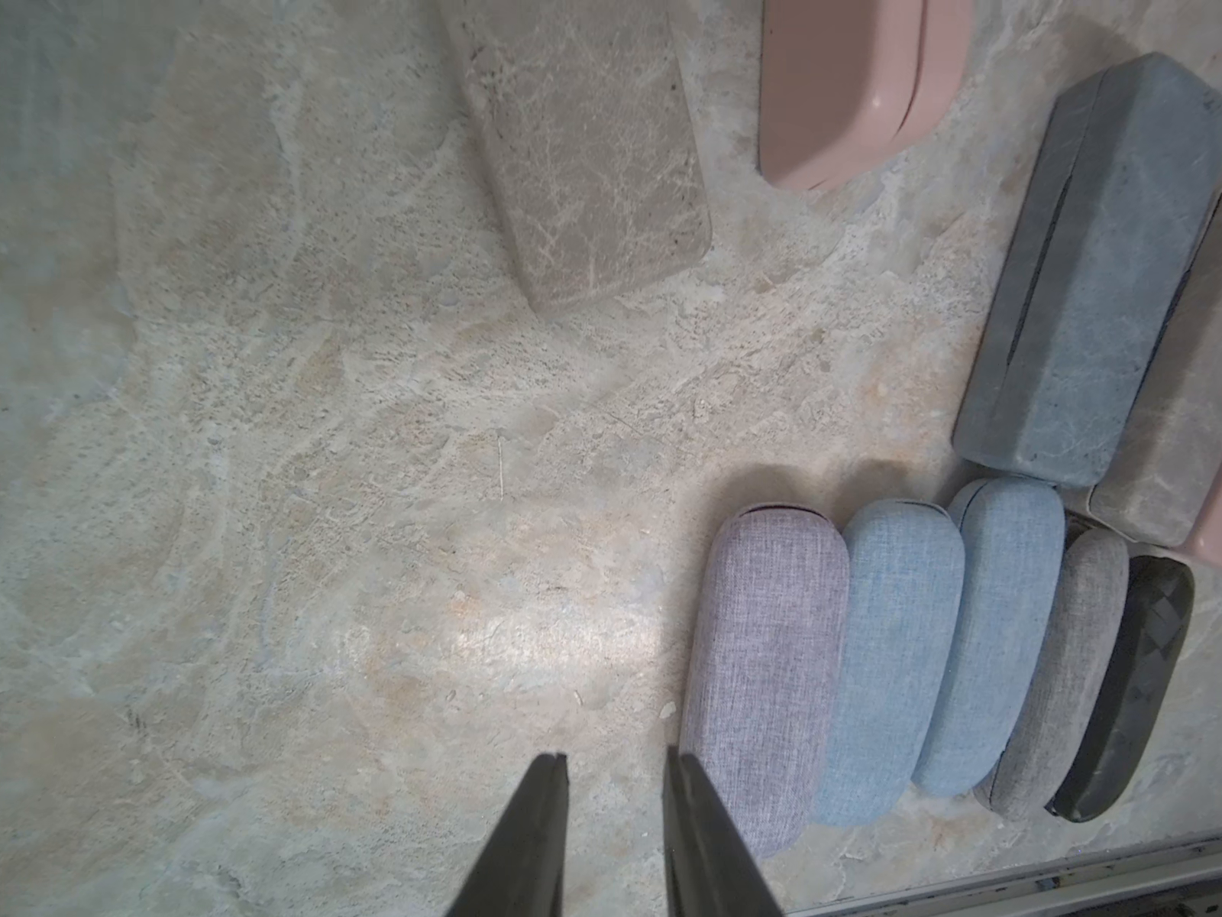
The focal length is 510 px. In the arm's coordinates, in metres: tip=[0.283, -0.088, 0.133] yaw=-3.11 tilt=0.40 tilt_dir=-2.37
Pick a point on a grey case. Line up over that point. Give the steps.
Grey case: at (1125, 176)
Going straight down, the gripper lands at: (530, 550)
Error right in the picture ~ 0.247 m
Error up in the picture ~ 0.141 m
Picture right, in the arm's axes = (cos(yaw), sin(yaw)) = (cos(-3.11), sin(-3.11)) = (-1.000, -0.032)
Picture up, in the arm's axes = (-sin(yaw), cos(yaw)) = (0.032, -1.000)
Move = error right * picture right + error up * picture up = 0.247 * (-1.000, -0.032) + 0.141 * (0.032, -1.000) = (-0.242, -0.149) m
Target = tip + move = (0.283, -0.088) + (-0.242, -0.149) = (0.041, -0.237) m
Distance to move = sqrt((-0.242)**2 + (-0.149)**2) = 0.284 m
Lined up already (within 0.02 m)? 0.284 >= 0.02, so no
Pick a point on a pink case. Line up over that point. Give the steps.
Pink case: at (861, 62)
Going straight down, the gripper lands at: (530, 550)
Error right in the picture ~ 0.089 m
Error up in the picture ~ 0.147 m
Picture right, in the arm's axes = (cos(yaw), sin(yaw)) = (cos(-3.11), sin(-3.11)) = (-1.000, -0.032)
Picture up, in the arm's axes = (-sin(yaw), cos(yaw)) = (0.032, -1.000)
Move = error right * picture right + error up * picture up = 0.089 * (-1.000, -0.032) + 0.147 * (0.032, -1.000) = (-0.084, -0.150) m
Target = tip + move = (0.283, -0.088) + (-0.084, -0.150) = (0.199, -0.238) m
Distance to move = sqrt((-0.084)**2 + (-0.150)**2) = 0.172 m
Lined up already (within 0.02 m)? 0.172 >= 0.02, so no
